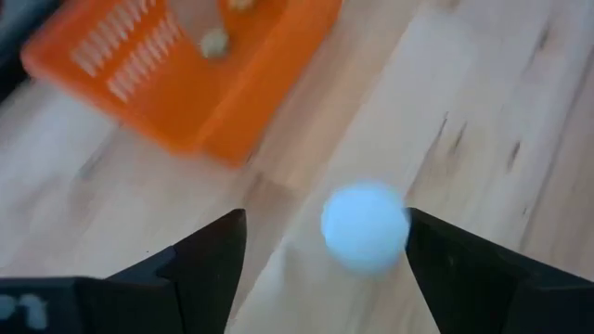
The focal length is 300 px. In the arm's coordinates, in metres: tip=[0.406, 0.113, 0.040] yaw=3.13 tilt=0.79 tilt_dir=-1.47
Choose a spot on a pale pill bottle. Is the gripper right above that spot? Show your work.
Pale pill bottle: at (365, 227)
Going straight down, the gripper lands at: (327, 222)
Offset right in the image ≈ 0.011 m
Offset up in the image ≈ -0.007 m
Image right, in the arm's axes = (cos(yaw), sin(yaw)) = (cos(3.13), sin(3.13)) = (-1.000, 0.012)
Image up, in the arm's axes = (-sin(yaw), cos(yaw)) = (-0.012, -1.000)
Move = offset right × image right + offset up × image up = 0.011 × (-1.000, 0.012) + (-0.007) × (-0.012, -1.000) = (-0.011, 0.007) m
New position = tip + move = (0.406, 0.113) + (-0.011, 0.007) = (0.395, 0.120) m
Distance to move = √((-0.011)² + 0.007²) = 0.013 m
Lined up (within 0.02 m)? 0.013 < 0.02, so yes
